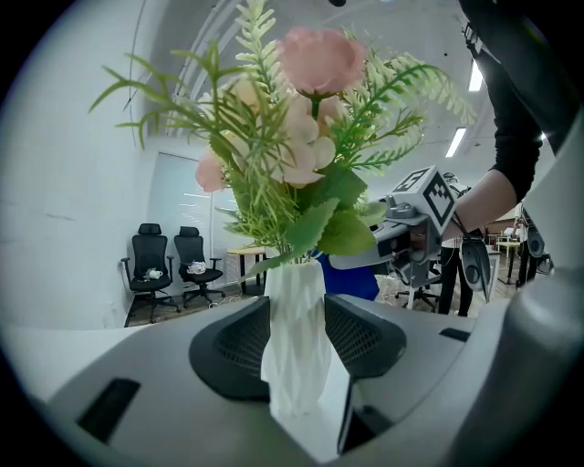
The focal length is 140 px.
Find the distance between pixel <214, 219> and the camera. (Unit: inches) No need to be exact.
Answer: 93
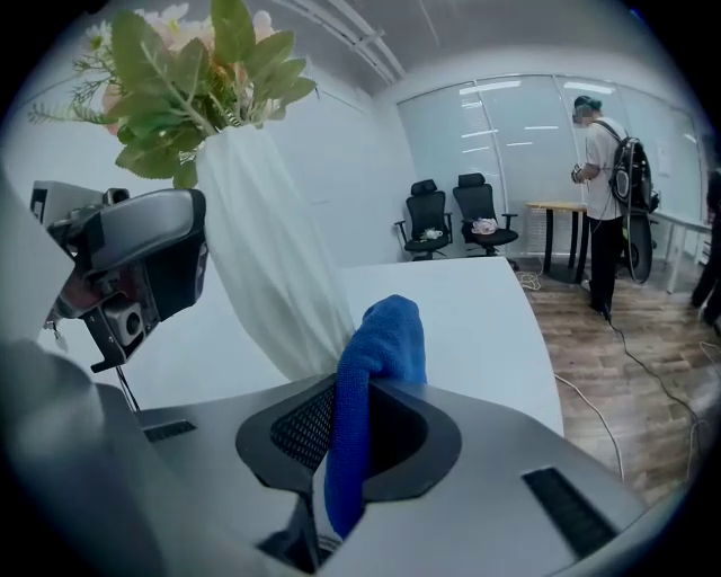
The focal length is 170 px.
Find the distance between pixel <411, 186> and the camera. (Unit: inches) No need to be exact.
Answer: 80
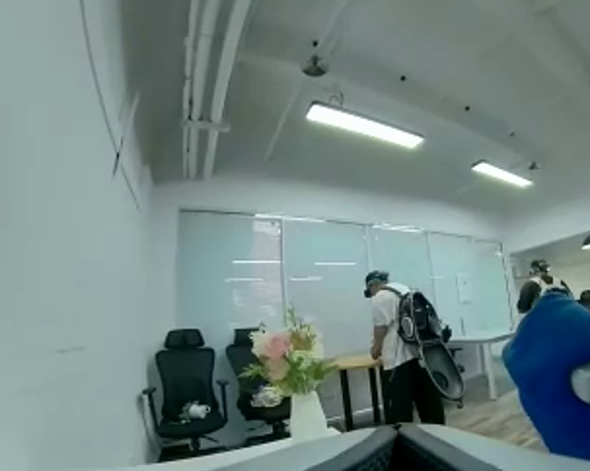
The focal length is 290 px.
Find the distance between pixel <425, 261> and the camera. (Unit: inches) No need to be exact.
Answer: 153
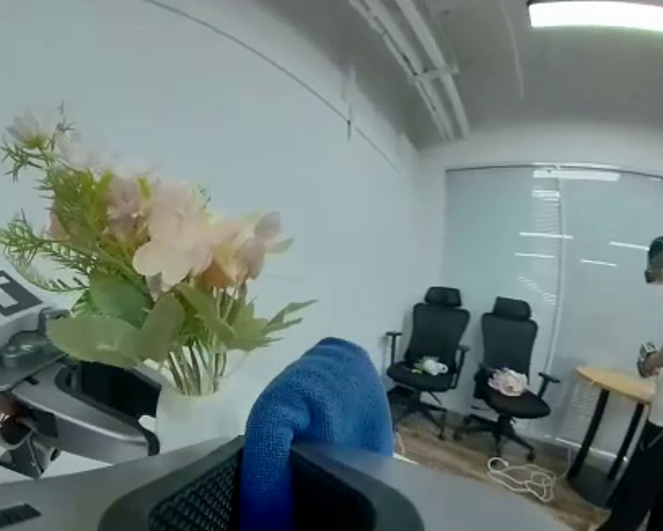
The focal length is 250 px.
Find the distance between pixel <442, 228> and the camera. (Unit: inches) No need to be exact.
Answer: 96
